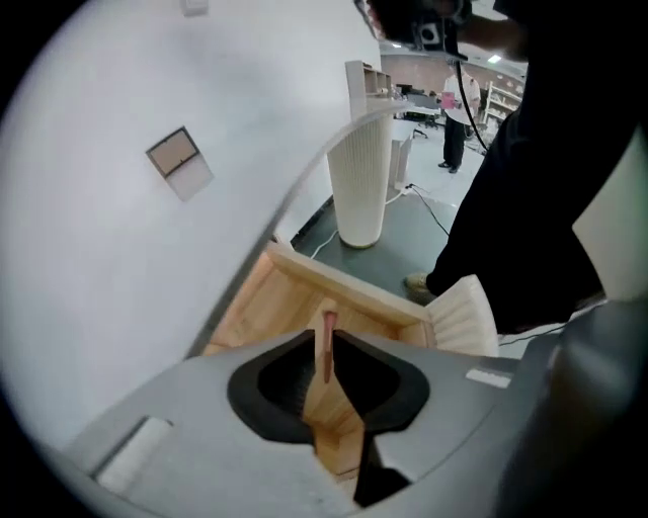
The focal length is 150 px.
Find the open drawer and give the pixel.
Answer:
(344,288)

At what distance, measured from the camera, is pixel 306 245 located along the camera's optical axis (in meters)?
1.006

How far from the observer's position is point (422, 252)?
858 mm

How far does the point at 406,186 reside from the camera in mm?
1223

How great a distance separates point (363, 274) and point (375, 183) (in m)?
0.478

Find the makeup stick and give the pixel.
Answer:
(326,349)

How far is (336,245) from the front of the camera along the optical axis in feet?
3.177

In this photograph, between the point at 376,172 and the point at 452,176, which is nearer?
the point at 376,172

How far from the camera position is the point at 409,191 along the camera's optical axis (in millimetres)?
1180

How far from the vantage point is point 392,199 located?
3.728 ft

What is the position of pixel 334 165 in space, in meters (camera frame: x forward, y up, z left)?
(0.609, 0.401, -0.044)

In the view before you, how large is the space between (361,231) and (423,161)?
2195mm

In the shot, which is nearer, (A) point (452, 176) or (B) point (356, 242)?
(B) point (356, 242)

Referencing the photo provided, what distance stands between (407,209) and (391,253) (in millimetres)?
448

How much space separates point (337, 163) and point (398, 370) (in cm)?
70.3

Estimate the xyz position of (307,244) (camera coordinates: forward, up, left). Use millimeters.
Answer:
(1010, 84, 115)

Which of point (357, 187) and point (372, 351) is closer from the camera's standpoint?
point (372, 351)

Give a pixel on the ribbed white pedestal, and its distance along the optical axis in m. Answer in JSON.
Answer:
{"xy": [361, 183], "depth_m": 0.627}

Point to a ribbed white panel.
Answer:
(466, 315)

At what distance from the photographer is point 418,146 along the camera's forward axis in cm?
228.6

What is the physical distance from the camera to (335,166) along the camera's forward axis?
0.611 metres

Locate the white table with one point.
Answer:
(153, 254)
